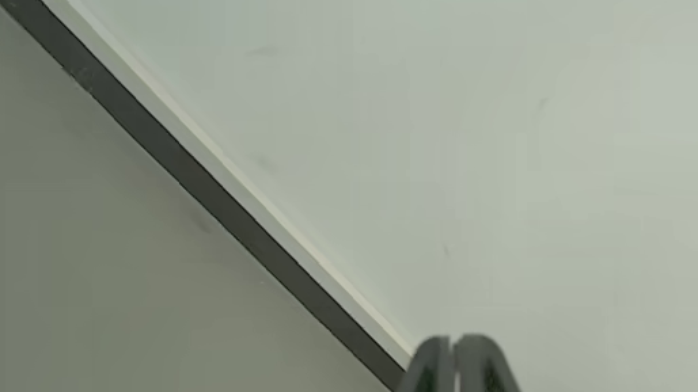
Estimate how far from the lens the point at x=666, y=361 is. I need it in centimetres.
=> 72cm
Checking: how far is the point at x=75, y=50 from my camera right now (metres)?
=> 0.75m
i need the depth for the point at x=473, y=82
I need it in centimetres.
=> 65cm
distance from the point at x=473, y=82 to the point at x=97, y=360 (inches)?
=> 17in
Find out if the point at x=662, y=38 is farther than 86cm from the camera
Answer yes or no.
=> no
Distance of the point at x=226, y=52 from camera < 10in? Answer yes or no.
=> no
